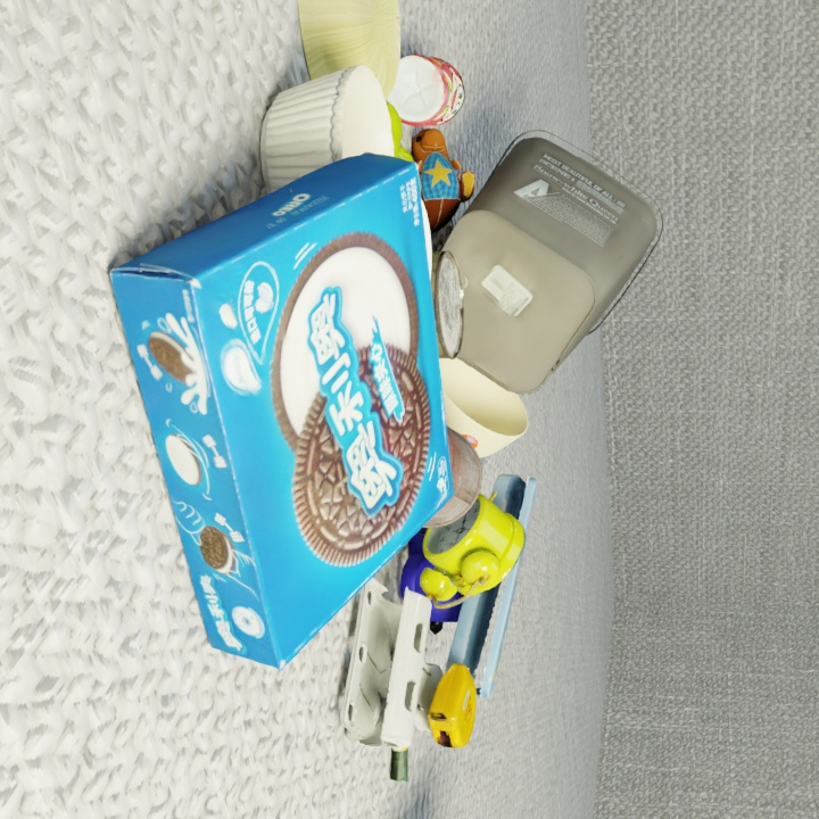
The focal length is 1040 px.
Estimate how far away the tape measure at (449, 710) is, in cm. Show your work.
Opposite edges: (462, 664), (445, 746)
Physical size ≈ 7.2 cm
Apparent size = sqrt((462 - 445)^2 + (746 - 664)^2) = 84 px
Distance = focal length * physical size / apparent size = 1040 * 7.2 / 84 = 89.1 cm
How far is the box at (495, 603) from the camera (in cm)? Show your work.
Opposite edges: (528, 478), (478, 695)
Physical size ≈ 20.7 cm
Apparent size = sqrt((528 - 478)^2 + (695 - 478)^2) = 223 px
Distance = focal length * physical size / apparent size = 1040 * 20.7 / 223 = 96.5 cm
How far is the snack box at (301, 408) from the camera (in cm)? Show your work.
Opposite edges: (181, 235), (295, 656)
Physical size ≈ 25.1 cm
Apparent size = sqrt((295 - 181)^2 + (656 - 235)^2) = 436 px
Distance = focal length * physical size / apparent size = 1040 * 25.1 / 436 = 59.9 cm
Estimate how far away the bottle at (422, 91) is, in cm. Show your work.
Opposite edges: (388, 94), (465, 94)
Physical size ≈ 7.1 cm
Apparent size = 465 - 388 = 77 px
Distance = focal length * physical size / apparent size = 1040 * 7.1 / 77 = 95.9 cm
